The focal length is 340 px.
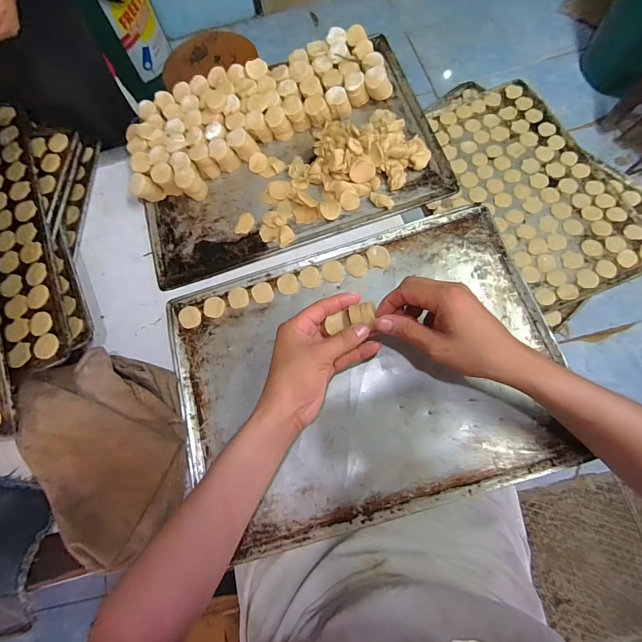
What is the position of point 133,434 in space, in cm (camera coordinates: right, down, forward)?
(-22.6, 13.7, 41.1)

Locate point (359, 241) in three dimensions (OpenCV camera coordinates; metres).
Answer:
(0.053, -0.111, 0.474)

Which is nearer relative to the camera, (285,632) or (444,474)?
(444,474)

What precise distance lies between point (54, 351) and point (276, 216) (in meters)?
0.33

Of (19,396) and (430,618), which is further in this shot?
(19,396)

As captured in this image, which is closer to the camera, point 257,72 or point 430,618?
point 430,618

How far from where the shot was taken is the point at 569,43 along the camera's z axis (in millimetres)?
1517

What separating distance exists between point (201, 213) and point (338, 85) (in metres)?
0.29

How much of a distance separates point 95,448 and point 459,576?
1.557 ft

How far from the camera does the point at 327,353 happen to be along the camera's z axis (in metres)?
0.34

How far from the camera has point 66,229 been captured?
0.53 m

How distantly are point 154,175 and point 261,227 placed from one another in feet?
0.58

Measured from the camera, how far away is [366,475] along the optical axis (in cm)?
38.8

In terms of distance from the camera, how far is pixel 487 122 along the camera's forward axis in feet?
2.22

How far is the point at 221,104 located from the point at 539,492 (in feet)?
4.26

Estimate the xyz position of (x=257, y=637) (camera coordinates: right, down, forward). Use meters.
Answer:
(-0.084, 0.417, 0.449)

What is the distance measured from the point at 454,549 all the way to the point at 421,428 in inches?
7.81

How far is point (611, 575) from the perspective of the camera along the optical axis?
3.228 ft

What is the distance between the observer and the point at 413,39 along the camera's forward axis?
1668 mm

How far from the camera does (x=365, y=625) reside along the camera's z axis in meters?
0.32

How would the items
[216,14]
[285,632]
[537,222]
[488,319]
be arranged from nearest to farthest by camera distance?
[488,319] → [285,632] → [537,222] → [216,14]

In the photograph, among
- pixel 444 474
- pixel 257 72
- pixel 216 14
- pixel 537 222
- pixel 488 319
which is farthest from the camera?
pixel 216 14

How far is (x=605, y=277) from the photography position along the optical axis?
1.834 feet
